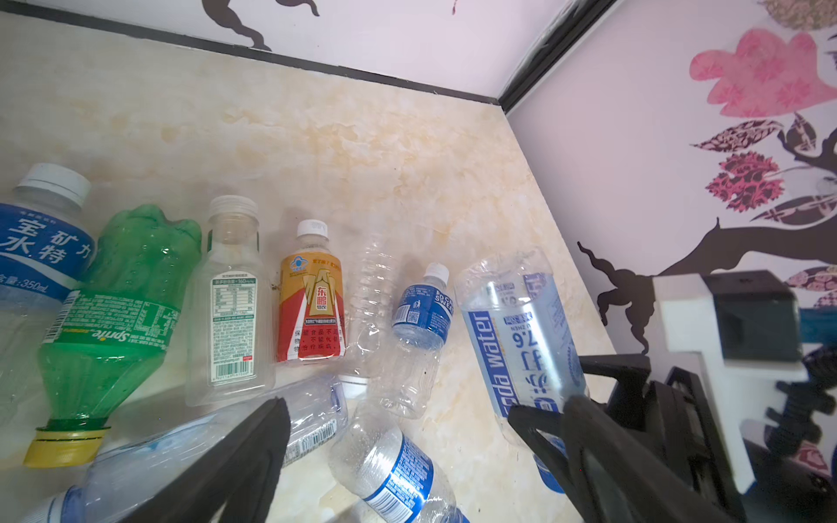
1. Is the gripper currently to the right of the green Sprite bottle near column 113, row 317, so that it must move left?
Yes.
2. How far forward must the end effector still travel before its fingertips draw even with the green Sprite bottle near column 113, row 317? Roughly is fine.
0.09 meters.
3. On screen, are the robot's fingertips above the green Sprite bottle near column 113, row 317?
No.
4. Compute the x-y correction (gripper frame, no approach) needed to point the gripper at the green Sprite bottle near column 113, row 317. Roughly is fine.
0.20 meters left; 0.03 meters down.
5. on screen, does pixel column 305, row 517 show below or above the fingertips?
Below.
